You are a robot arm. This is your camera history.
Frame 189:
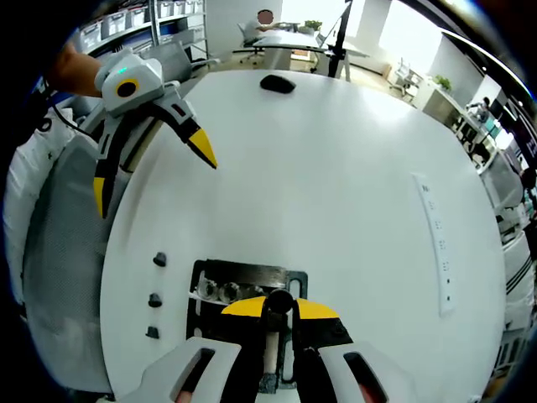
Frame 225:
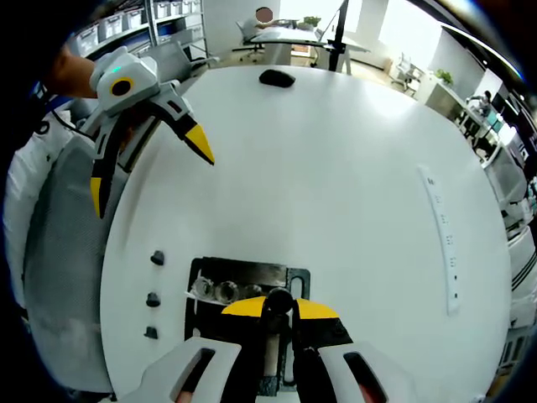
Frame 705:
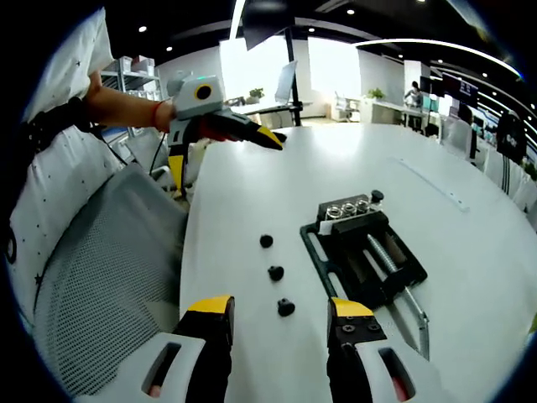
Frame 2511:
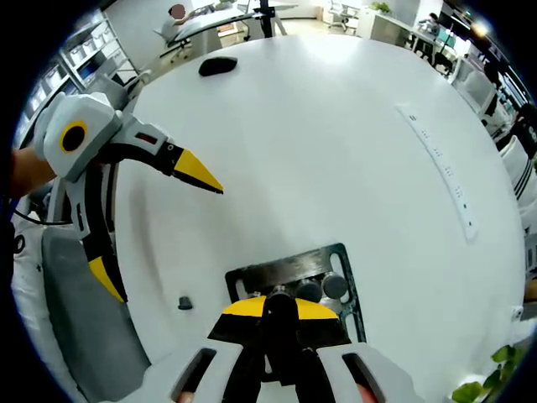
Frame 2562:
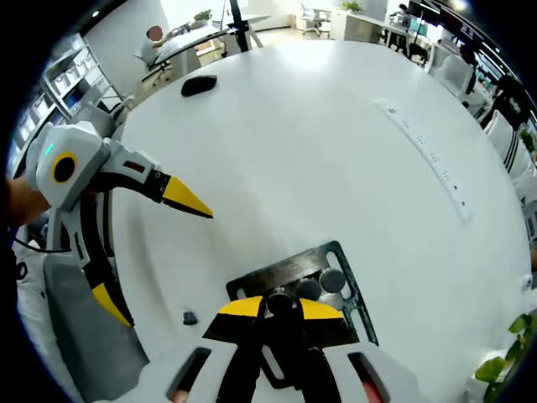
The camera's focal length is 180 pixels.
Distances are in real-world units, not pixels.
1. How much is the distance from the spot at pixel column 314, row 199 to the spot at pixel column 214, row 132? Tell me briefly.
Roughly 19.8 centimeters.
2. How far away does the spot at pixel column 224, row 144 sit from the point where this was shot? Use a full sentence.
The camera is 25.4 centimeters from the spot at pixel column 224, row 144.
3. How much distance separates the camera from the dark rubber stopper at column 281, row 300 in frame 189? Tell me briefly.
11.3 centimeters.
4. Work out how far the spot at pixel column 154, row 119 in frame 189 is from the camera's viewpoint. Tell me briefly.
Maybe 125.0 centimeters.
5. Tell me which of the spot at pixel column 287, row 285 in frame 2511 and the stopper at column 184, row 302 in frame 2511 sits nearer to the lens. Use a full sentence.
The spot at pixel column 287, row 285 in frame 2511 is nearer.
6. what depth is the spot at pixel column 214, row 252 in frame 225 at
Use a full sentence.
The spot at pixel column 214, row 252 in frame 225 sits about 19.5 centimeters away.
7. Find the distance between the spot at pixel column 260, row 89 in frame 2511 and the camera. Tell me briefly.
Its depth is about 26.7 centimeters.
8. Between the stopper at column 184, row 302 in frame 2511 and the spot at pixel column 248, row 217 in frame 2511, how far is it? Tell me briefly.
Approximately 13.0 centimeters.
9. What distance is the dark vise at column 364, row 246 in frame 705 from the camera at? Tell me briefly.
About 19.3 centimeters from the camera.
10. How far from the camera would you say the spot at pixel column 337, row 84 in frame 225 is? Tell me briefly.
Roughly 40.2 centimeters from the viewpoint.
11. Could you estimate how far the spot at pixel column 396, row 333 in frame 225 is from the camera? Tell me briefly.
It's roughly 15.5 centimeters from the lens.
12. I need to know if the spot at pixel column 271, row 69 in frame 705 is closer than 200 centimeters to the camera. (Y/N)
N
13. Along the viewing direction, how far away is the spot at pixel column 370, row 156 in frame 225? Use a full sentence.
The camera is 27.3 centimeters from the spot at pixel column 370, row 156 in frame 225.
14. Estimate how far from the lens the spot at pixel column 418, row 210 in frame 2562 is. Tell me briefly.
Close to 19.8 centimeters.
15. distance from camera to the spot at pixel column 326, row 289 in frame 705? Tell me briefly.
I'd estimate 18.3 centimeters.
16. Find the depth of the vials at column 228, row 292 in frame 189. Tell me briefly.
Roughly 14.0 centimeters.
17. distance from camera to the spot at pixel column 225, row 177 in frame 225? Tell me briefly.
Estimated at 23.9 centimeters.
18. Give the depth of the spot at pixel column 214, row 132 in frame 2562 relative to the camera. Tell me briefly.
I'd estimate 26.5 centimeters.
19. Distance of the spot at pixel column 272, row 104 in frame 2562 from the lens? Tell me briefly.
Roughly 27.9 centimeters.
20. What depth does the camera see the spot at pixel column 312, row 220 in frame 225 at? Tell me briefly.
Looks like 21.7 centimeters.
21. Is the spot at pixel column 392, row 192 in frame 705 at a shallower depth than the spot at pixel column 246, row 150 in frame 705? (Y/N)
Y
